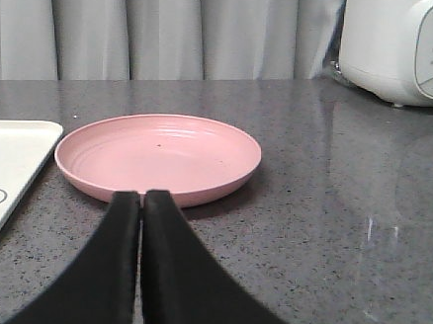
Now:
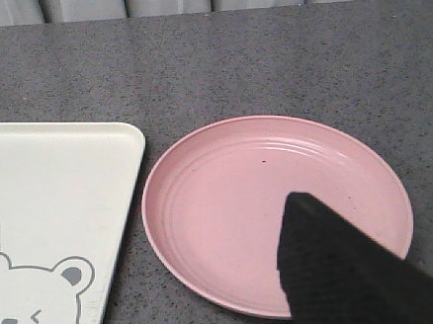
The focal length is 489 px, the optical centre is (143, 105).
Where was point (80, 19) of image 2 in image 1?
[17, 81]
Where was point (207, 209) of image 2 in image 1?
[108, 165]
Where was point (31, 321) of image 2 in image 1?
out of view
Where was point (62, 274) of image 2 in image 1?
out of view
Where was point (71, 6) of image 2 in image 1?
[10, 69]
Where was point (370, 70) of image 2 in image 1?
[247, 110]
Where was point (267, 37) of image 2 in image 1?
[172, 94]
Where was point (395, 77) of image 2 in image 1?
[265, 113]
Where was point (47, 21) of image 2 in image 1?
out of view
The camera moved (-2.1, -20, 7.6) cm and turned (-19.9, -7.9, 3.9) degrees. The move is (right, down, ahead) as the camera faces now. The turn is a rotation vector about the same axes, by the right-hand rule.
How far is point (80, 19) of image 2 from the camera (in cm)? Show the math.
Match in image 1: (17, 81)
Lens distortion: small
With the camera's turn undone = (17, 81) rotated by (19.9, 7.9, -3.9) degrees = (73, -89)
Shift in y = -89 - 19 = -108 px
Pixels from centre = -89 - 105 = -194 px
Depth = (focal length · move down - pixels from centre · move ahead) / shift = (489 · (-20) - (-194) · 7.6) / (-108) = (-9780 - (-1474.4)) / (-108) = -8305.6 / (-108) = 76.9 cm
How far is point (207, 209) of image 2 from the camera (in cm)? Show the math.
Match in image 1: (108, 165)
Lens distortion: small
With the camera's turn undone = (108, 165) rotated by (19.9, 7.9, -3.9) degrees = (174, -7)
Shift in y = -7 - 209 = -216 px
Pixels from centre = -7 - 105 = -112 px
Depth = (focal length · move down - pixels from centre · move ahead) / shift = (489 · (-20) - (-112) · 7.6) / (-216) = (-9780 - (-851.2)) / (-216) = -8928.8 / (-216) = 41.3 cm
